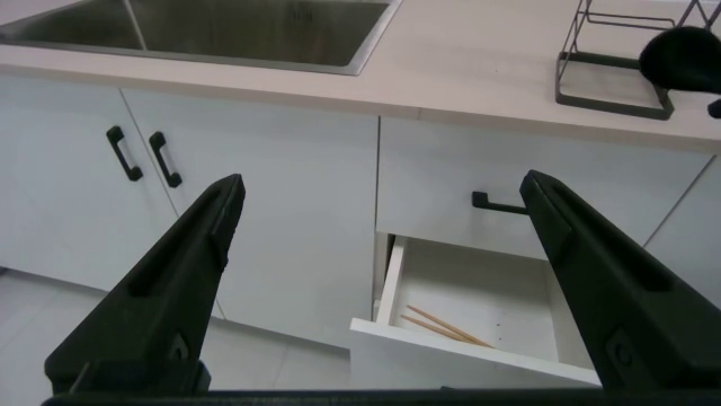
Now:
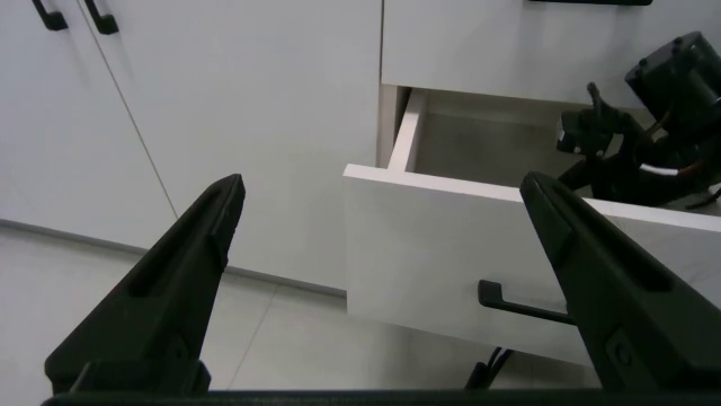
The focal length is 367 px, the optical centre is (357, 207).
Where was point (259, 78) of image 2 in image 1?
[286, 219]
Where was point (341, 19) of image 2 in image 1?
[348, 195]
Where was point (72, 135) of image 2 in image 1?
[133, 235]
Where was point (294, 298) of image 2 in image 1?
[305, 348]
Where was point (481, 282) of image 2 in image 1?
[441, 386]
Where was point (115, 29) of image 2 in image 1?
[179, 182]
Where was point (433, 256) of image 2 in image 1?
[409, 370]
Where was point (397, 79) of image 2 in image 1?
[386, 227]
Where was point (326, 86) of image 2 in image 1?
[335, 228]
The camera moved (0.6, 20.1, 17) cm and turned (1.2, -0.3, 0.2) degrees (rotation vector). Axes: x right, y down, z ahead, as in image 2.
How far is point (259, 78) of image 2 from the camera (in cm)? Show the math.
Same point in image 1: (286, 219)
Lens distortion: small
Corrected for the turn = (286, 219) rotated by (-1.2, 0.3, -0.2) degrees = (288, 227)
Disparity in y = 227 - 78 = 149 px
Pixels from centre = 227 - 207 = 20 px
Depth = (focal length * move down - pixels from centre * move ahead) / disparity = (367 * 20.1 - 20 * 17) / 149 = (7376.7 - 340) / 149 = 7036.7 / 149 = 47.2 cm
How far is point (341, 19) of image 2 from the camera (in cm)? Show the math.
Same point in image 1: (348, 195)
Lens distortion: small
Corrected for the turn = (348, 195) rotated by (-1.2, 0.3, -0.2) degrees = (350, 203)
Disparity in y = 203 - 19 = 184 px
Pixels from centre = 203 - 207 = -4 px
Depth = (focal length * move down - pixels from centre * move ahead) / disparity = (367 * 20.1 - (-4) * 17) / 184 = (7376.7 - (-68)) / 184 = 7444.7 / 184 = 40.5 cm
